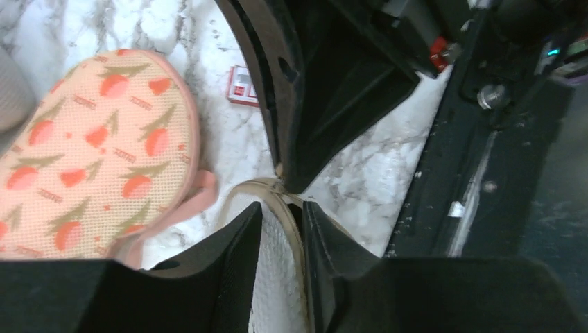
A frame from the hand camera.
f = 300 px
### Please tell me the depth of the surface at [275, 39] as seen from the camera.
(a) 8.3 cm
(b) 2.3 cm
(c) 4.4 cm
a

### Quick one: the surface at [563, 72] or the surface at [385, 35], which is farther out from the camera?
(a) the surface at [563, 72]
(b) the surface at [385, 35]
a

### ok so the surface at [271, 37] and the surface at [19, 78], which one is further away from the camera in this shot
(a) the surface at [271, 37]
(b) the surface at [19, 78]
b

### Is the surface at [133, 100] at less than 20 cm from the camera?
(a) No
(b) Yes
a

